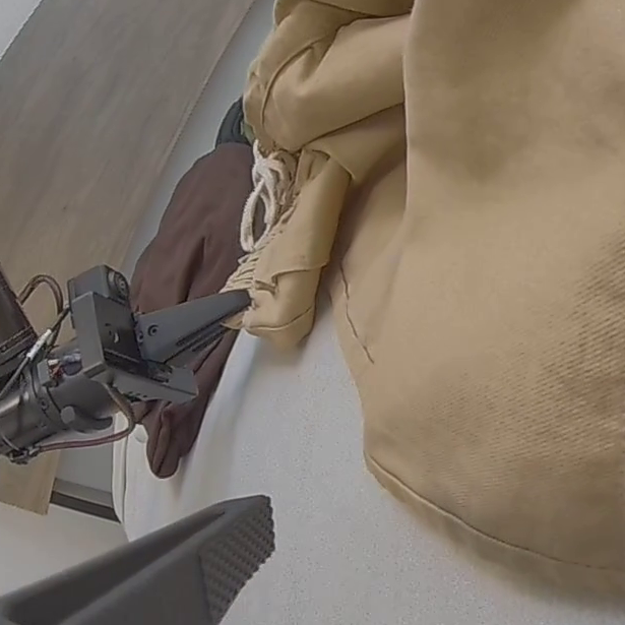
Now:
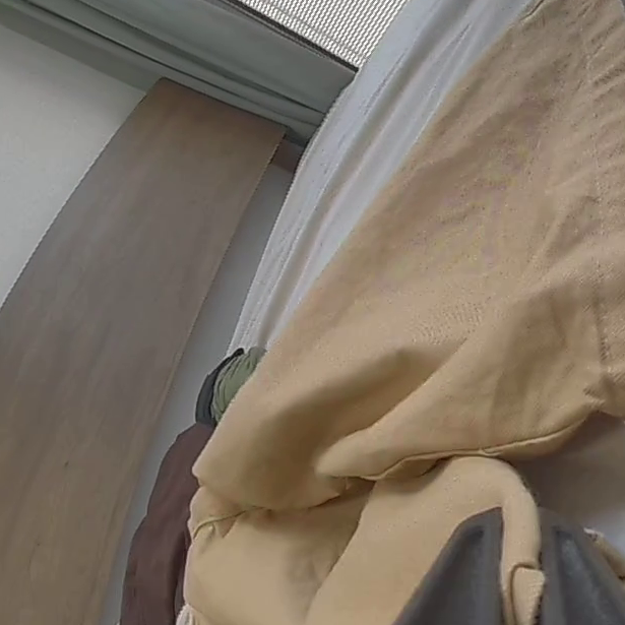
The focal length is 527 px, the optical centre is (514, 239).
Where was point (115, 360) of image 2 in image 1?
[124, 106]
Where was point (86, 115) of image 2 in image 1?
out of view
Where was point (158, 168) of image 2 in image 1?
out of view
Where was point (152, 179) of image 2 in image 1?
out of view
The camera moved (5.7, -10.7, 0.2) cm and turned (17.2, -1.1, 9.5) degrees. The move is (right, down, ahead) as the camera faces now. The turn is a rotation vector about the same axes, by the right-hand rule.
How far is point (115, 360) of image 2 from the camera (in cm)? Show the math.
Same point in image 1: (124, 106)
Lens distortion: too large to triangulate
Depth ≈ 88.7 cm
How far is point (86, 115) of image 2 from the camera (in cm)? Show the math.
Same point in image 1: out of view, so can't triangulate
Depth ≈ 114.3 cm
